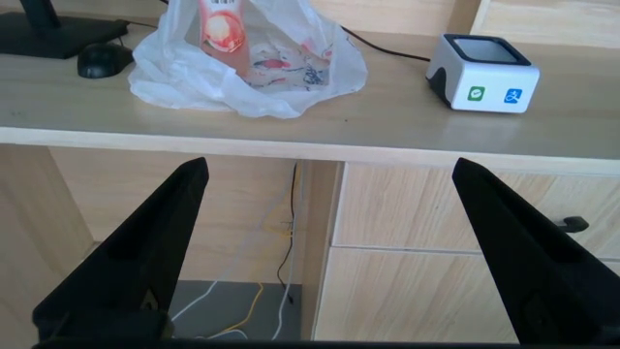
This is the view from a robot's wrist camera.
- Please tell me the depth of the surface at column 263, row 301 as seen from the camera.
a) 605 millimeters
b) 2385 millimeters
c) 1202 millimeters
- c)
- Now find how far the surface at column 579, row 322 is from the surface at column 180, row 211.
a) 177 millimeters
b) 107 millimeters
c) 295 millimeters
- b)
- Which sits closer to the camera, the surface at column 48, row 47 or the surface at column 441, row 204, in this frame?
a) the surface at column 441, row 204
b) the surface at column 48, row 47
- a)
